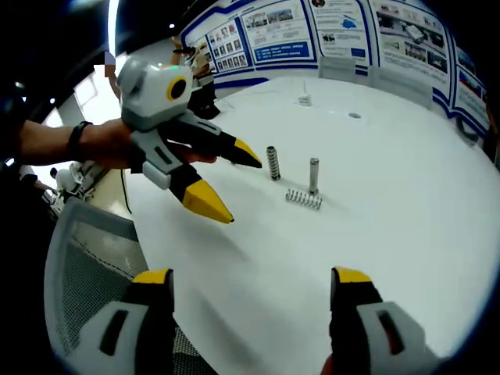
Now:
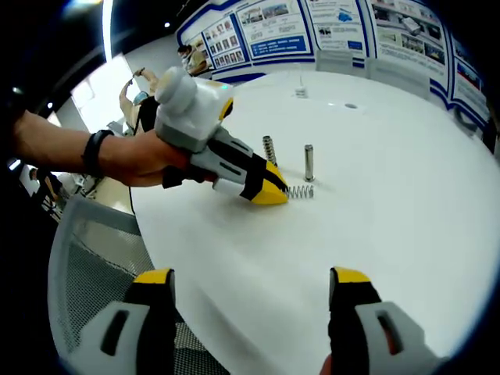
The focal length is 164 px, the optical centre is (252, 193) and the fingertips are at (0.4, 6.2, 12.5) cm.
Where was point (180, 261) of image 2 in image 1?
[178, 263]
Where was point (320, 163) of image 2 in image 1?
[325, 176]
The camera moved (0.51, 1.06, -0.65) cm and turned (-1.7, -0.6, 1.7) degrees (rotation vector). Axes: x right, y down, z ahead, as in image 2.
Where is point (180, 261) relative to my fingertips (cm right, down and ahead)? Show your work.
Match in image 1: (178, 263)
Lens distortion: too large to triangulate
Depth ≈ 19.8 cm
Right of the camera ≈ -10.1 cm
Down from the camera ≈ 9.4 cm
Offset = (right, down, depth) − fingertips = (-10.1, 9.4, 19.8) − (0.4, 6.2, 12.5) = (-10.5, 3.2, 7.3) cm
Between the fingers? no
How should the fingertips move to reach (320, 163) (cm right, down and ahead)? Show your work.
Match in image 1: (325, 176)
Lens distortion: small
With the camera's turn undone = (325, 176) rotated by (1.7, 0.6, -1.7) degrees = (327, 169)
Parallax in x = 327 − 320 = 7 px, too small to triangulate
Depth ≈ 25.0 cm
Right of the camera ≈ 11.1 cm
Down from the camera ≈ -4.9 cm
Offset = (right, down, depth) − fingertips = (11.1, -4.9, 25.0) − (0.4, 6.2, 12.5) = (10.7, -11.1, 12.5) cm
Between the fingers? no
